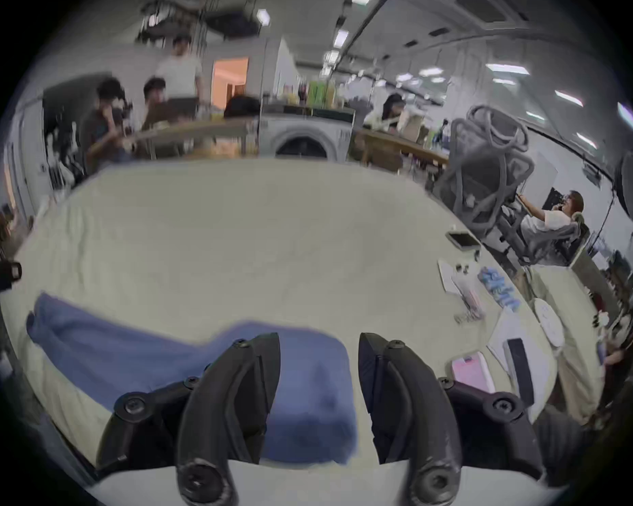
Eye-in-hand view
Question: Which is more close to camera, the point at [393, 264] or the point at [193, 100]? Tell me briefly.
Answer: Going with the point at [393, 264].

Question: Next: the point at [435, 367] or the point at [476, 218], which is closer to the camera? Tell me briefly.
Answer: The point at [435, 367], I think.

Question: Distance from the point at [350, 167] to the point at [193, 100]? Tell me briefly.
Answer: I'd say 139.1 centimeters.

Question: Which is the far one, the point at [481, 256] or the point at [350, 167]? Tell me briefly.
Answer: It would be the point at [350, 167].

Question: So how far is the point at [393, 264] from the point at [476, 218]? Tell me briefly.
Answer: ~94.8 centimeters

